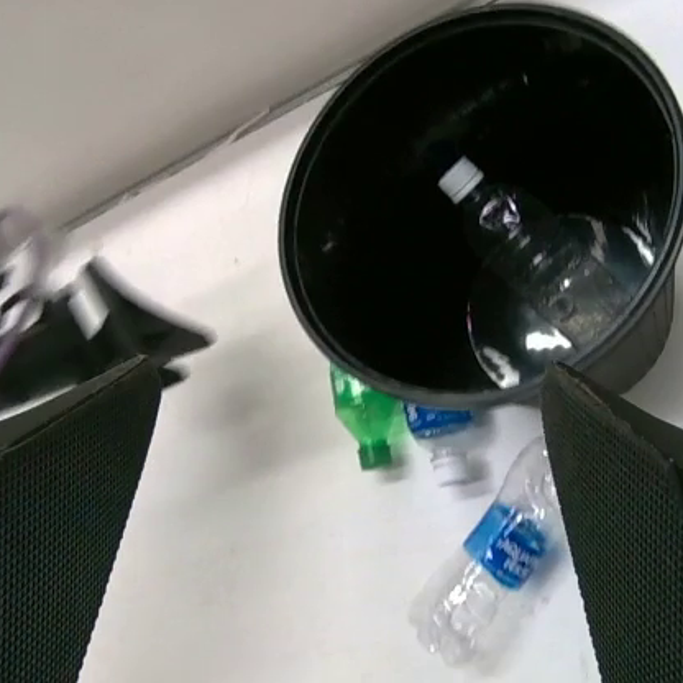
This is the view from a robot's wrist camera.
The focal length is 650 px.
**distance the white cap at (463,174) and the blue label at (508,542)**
Around 11.2 inches.

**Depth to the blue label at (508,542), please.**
Around 19.6 inches.

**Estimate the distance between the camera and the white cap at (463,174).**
Around 19.2 inches.

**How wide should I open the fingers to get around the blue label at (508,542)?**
Around 2.1 inches.

